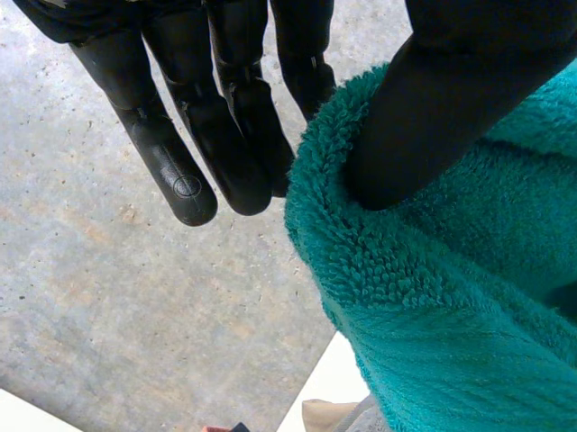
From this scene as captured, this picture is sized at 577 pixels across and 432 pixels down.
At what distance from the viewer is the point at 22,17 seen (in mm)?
557

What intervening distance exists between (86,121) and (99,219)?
160mm

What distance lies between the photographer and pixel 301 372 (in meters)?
0.622

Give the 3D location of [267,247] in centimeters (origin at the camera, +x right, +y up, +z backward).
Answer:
(-3.8, -4.9, -61.7)

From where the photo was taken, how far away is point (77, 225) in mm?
562

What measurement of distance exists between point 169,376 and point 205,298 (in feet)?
0.459

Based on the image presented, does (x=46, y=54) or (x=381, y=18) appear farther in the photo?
(x=381, y=18)

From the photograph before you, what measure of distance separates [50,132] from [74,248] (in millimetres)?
189

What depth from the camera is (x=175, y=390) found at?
1.910 feet

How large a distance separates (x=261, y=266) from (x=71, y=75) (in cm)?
44.2

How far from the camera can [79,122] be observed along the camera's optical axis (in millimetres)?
567

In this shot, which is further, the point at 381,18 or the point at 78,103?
the point at 381,18

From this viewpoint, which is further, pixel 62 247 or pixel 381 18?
pixel 381 18

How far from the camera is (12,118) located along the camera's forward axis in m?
0.549

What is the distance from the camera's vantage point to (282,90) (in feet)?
2.070

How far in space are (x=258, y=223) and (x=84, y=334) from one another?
330 millimetres

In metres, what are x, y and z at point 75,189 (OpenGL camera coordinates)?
(-0.343, 0.048, -0.563)

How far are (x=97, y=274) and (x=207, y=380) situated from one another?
0.823 feet

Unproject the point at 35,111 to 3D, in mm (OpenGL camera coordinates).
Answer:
(-402, 171, -555)

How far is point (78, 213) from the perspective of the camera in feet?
1.846

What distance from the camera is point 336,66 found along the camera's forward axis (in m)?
0.651
